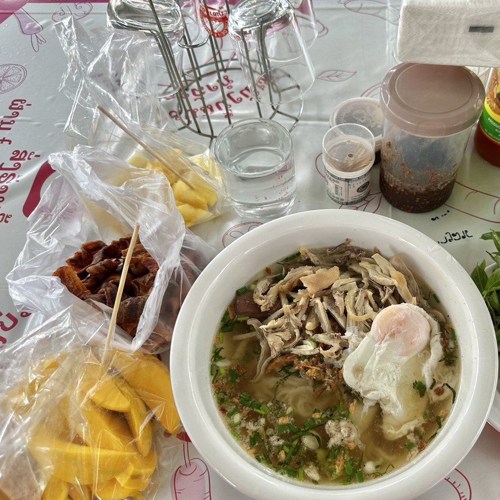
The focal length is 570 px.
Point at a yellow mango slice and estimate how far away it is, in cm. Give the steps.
Location: (78, 459)
Edges: (30, 452), (127, 466)
Size in the image = sqrt((127 - 30)^2 + (466 - 452)^2) = 98 px
True size ≈ 6.7 cm
Depth = focal length * true size / size in the image = 570 * 6.7 / 98 = 39.0 cm
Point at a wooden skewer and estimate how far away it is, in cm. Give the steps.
Location: (119, 297)
Edges: (103, 366), (137, 223)
Size in the image = sqrt((137 - 103)^2 + (366 - 223)^2) = 147 px
True size ≈ 10.8 cm
Depth = focal length * true size / size in the image = 570 * 10.8 / 147 = 41.9 cm
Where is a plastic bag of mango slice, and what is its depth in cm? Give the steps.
Location: (133, 115)
Edges: (58, 23), (213, 217)
Size in the image = sqrt((213 - 58)^2 + (217 - 23)^2) = 248 px
True size ≈ 22.9 cm
Depth = focal length * true size / size in the image = 570 * 22.9 / 248 = 52.6 cm
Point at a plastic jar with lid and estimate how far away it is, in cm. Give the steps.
Location: (426, 132)
Edges: (408, 211), (440, 65)
Size in the image = sqrt((440 - 408)^2 + (211 - 65)^2) = 149 px
True size ≈ 12.4 cm
Depth = focal length * true size / size in the image = 570 * 12.4 / 149 = 47.4 cm
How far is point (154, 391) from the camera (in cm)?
43.7
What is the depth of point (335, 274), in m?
0.47
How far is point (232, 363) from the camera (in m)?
0.46
